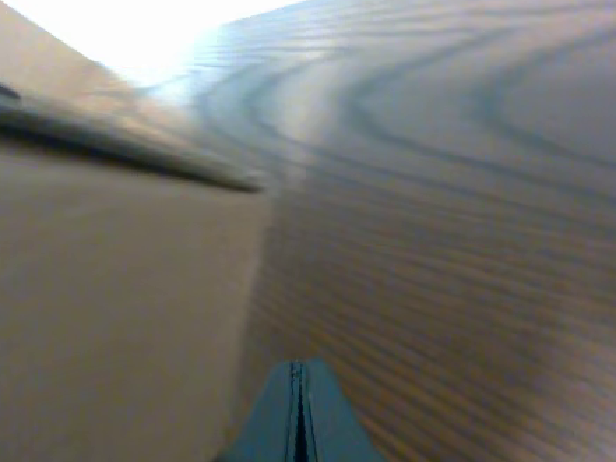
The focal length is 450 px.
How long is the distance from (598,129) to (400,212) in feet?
0.290

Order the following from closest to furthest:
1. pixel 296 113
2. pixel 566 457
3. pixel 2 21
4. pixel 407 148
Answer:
pixel 566 457
pixel 407 148
pixel 296 113
pixel 2 21

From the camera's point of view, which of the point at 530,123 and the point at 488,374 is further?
the point at 530,123

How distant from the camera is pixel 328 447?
0.061m

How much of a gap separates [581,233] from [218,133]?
0.973ft

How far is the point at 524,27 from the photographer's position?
21.6 centimetres

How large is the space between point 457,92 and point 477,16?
49 mm

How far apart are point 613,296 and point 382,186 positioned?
0.384ft

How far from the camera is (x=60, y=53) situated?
2.627ft

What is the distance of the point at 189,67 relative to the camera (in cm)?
49.4

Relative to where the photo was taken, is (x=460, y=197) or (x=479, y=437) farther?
(x=460, y=197)

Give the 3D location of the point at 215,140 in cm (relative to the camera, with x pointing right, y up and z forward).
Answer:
(-7.9, 7.7, 38.4)

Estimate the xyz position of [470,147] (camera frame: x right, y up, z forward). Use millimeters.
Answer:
(75, 39, 211)

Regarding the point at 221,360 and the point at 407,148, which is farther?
the point at 221,360

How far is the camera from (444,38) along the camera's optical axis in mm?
250

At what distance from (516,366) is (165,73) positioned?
513 millimetres

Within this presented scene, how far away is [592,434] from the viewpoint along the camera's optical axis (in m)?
0.140

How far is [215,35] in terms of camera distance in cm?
48.0

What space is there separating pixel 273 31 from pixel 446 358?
0.321 metres

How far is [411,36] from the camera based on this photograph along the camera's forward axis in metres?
0.268

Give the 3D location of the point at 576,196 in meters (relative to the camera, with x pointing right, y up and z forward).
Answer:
(0.101, 0.013, 0.171)

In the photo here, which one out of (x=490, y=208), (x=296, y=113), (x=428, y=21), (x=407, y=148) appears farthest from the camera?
(x=296, y=113)

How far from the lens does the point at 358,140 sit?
0.869 feet
